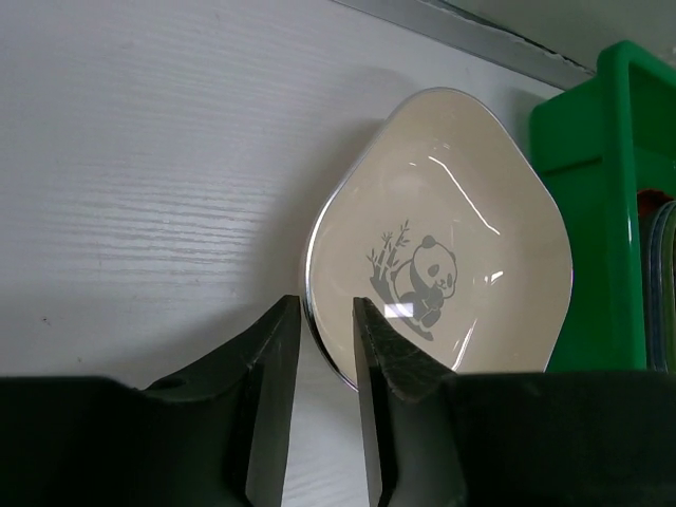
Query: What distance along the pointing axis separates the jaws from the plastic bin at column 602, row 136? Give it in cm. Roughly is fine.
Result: 10 centimetres.
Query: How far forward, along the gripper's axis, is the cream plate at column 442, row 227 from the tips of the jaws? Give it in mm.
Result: The cream plate at column 442, row 227: 65 millimetres.
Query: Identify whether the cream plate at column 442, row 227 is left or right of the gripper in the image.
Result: Right, I think.
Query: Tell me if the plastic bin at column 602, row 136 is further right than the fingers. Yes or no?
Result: yes
